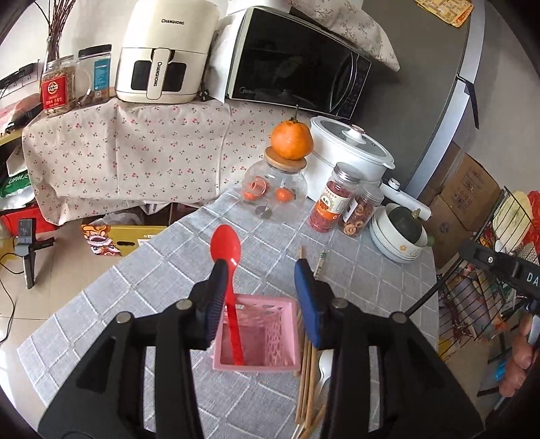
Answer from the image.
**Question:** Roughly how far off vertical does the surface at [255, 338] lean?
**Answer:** 88 deg

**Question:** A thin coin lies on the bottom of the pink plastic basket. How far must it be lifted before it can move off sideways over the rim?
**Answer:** 9.5 cm

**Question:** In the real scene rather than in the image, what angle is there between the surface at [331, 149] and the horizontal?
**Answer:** 87 deg

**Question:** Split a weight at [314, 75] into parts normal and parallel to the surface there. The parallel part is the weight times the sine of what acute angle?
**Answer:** 88 deg

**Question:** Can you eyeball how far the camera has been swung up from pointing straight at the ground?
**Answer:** 48 deg

